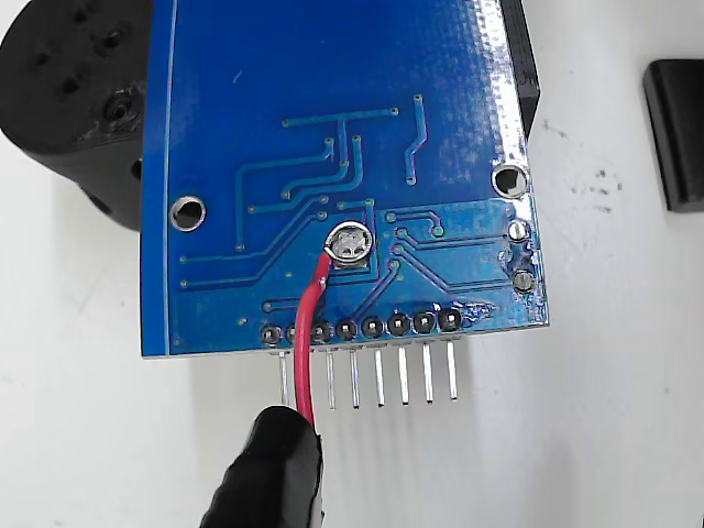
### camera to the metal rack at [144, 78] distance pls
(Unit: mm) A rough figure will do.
I can't tell, because I don't see any metal rack.

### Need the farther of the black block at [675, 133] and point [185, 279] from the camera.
The black block at [675, 133]

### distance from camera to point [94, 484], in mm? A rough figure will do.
229 millimeters

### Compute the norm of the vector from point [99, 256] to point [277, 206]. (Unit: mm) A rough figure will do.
116 millimeters

